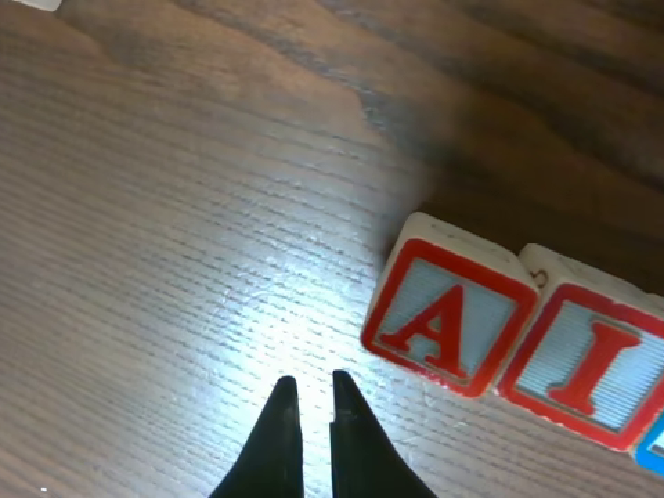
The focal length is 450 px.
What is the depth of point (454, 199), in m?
0.12
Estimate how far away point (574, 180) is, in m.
0.11
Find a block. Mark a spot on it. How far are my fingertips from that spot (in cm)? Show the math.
Where the fingertips would meet: pixel (300, 411), depth: about 9.5 cm
Block: pixel (458, 292), depth: about 9.2 cm
Forward = object depth - fingertip depth = 9.2 - 9.5 = -0.3 cm
Right of the fingertips: about 3.3 cm
Down from the fingertips: about -2.5 cm
Total distance = sqrt(forward^2 + right^2 + down^2) = sqrt((-0.3)^2 + 3.3^2 + (-2.5)^2) = 4.2 cm
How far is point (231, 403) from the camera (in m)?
0.15
